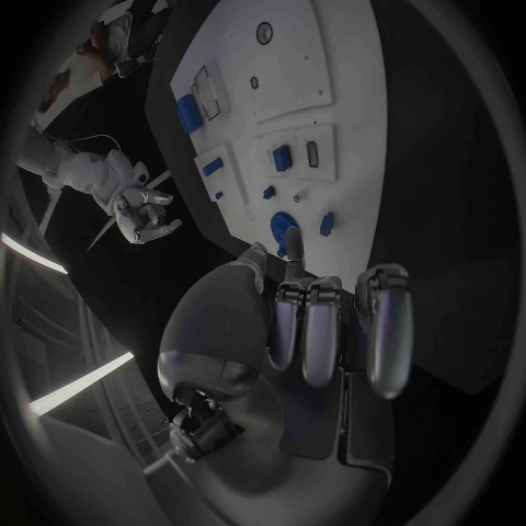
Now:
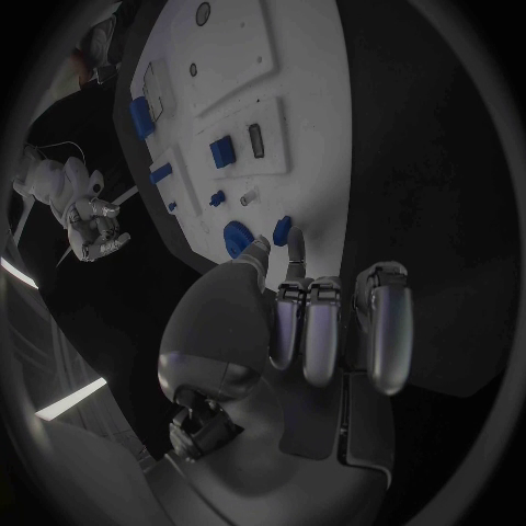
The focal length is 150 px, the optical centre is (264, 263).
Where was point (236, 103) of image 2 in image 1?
[294, 119]
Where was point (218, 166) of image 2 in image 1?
[278, 169]
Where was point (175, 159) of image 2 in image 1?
[227, 155]
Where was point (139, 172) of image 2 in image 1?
[177, 162]
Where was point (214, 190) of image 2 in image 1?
[265, 185]
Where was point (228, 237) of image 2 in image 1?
[275, 224]
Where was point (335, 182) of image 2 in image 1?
[370, 192]
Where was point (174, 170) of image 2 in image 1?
[226, 164]
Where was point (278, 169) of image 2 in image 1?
[328, 178]
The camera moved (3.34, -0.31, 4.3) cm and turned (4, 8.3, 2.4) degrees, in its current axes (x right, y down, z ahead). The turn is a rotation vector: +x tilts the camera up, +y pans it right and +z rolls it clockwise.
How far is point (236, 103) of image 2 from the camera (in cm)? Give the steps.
Same point in image 1: (294, 119)
Lens distortion: too large to triangulate
Estimated depth ≈ 10.5 cm
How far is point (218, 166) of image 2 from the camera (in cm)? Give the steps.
Same point in image 1: (278, 169)
Lens distortion: too large to triangulate
Estimated depth ≈ 12.8 cm
